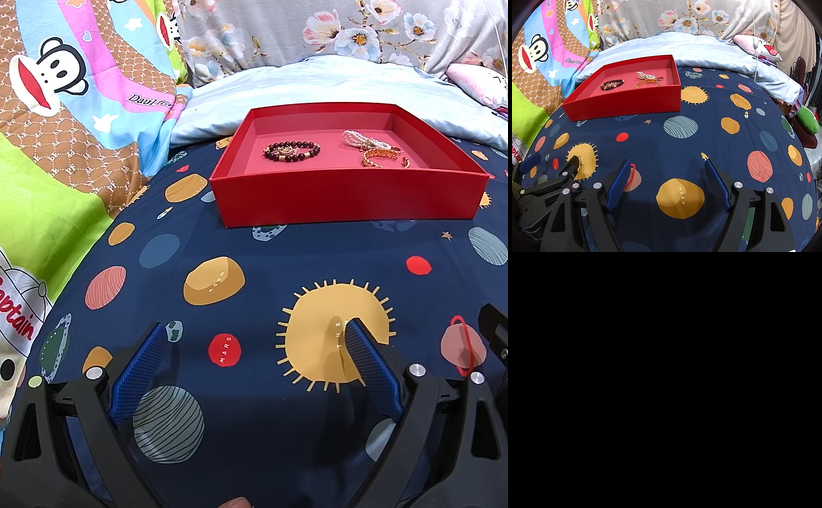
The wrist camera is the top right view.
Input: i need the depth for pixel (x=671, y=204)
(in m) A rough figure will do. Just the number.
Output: 0.11
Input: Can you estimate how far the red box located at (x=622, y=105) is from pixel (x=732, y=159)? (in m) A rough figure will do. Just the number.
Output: 0.18
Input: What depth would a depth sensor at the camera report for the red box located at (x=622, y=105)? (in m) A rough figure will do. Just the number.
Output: 0.19
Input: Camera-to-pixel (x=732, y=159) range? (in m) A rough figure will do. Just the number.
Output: 0.14
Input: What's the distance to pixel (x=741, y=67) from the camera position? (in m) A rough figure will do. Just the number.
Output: 0.34
